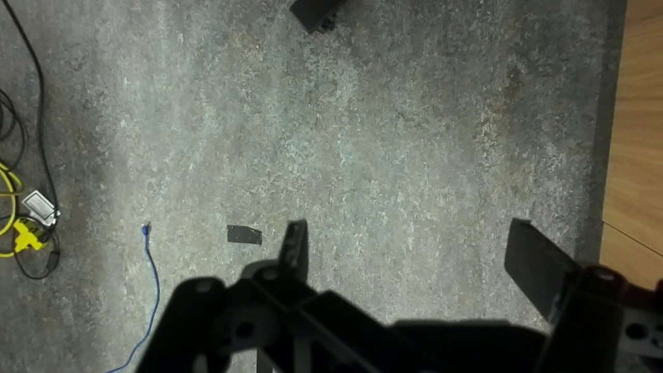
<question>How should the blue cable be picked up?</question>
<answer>Grip it gently near its upper end and lift slowly so that it doesn't snag.</answer>
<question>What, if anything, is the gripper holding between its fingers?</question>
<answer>Nothing visible</answer>
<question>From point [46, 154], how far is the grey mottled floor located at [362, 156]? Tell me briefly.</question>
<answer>The distance is about 930 millimeters.</answer>
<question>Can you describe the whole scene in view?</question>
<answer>The camera looks down at a mottled grey floor, with dark gripper parts along the bottom edge. Black and yellow cables and a small white device lie at the left, and a blue cable lies at the lower left near a small dark flat piece. A wood-grain surface runs along the right edge.</answer>
